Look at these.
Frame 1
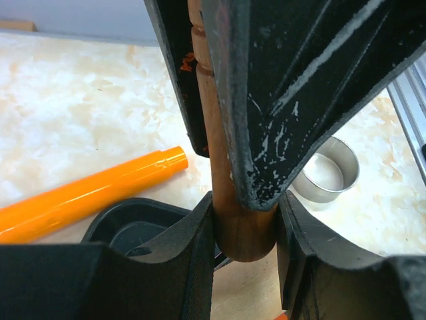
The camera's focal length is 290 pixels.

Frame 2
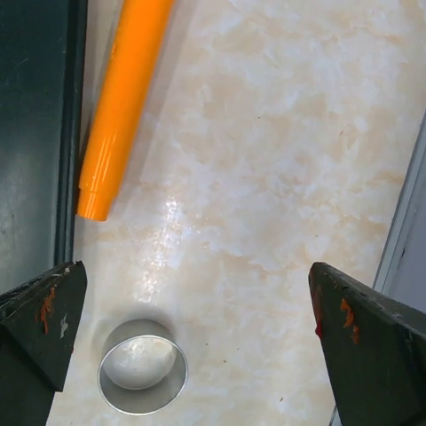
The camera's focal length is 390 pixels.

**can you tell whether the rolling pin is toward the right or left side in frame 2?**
left

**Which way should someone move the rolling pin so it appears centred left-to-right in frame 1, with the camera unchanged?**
right

